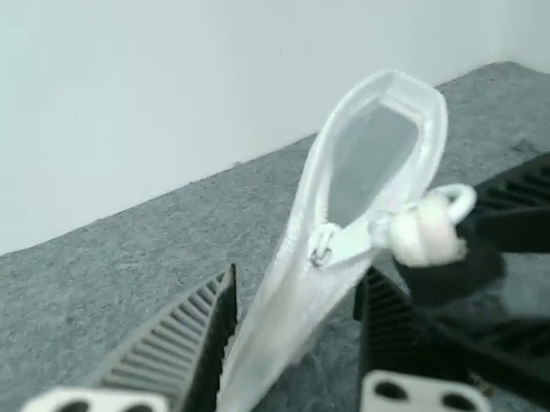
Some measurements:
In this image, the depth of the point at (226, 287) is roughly 11.6 cm.
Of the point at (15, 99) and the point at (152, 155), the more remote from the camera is the point at (152, 155).
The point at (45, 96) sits 40.0 cm from the camera.
